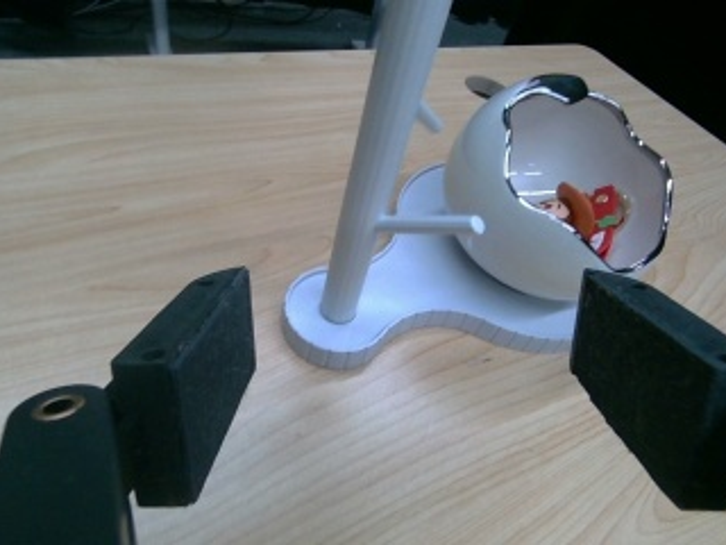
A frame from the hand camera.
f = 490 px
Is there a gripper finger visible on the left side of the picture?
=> Yes, there is.
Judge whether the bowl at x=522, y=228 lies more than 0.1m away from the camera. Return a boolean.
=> true
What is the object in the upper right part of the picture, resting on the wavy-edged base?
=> It is a rounded white bowl-like container with a jagged, silver-edged opening.
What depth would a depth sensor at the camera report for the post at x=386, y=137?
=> about 0.181m
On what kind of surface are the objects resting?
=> A light wood-grain tabletop.
